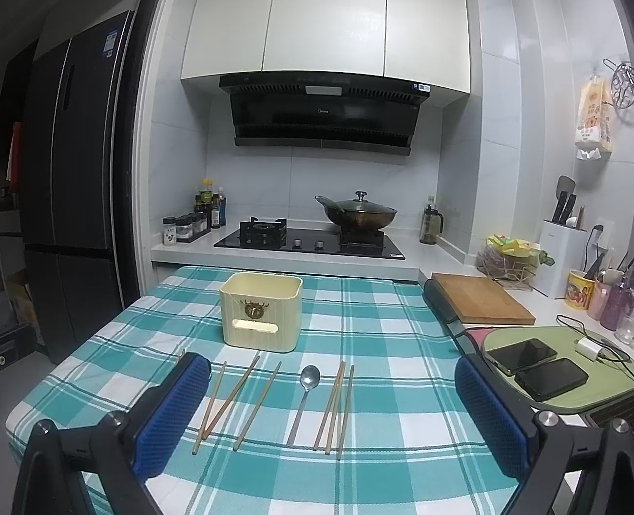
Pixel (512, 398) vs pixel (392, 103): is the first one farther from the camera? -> No.
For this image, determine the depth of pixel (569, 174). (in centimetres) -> Pixel (569, 174) sits about 77.9 cm away.
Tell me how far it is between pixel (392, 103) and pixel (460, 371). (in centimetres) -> approx 136.0 cm
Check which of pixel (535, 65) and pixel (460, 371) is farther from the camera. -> Pixel (535, 65), it's more distant.
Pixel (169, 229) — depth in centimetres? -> Pixel (169, 229) sits about 108.9 cm away.
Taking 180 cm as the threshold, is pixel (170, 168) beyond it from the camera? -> No.
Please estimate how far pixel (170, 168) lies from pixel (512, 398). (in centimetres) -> Somewhere around 134.7 cm.
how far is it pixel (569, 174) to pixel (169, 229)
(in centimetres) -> Close to 155.7 cm.
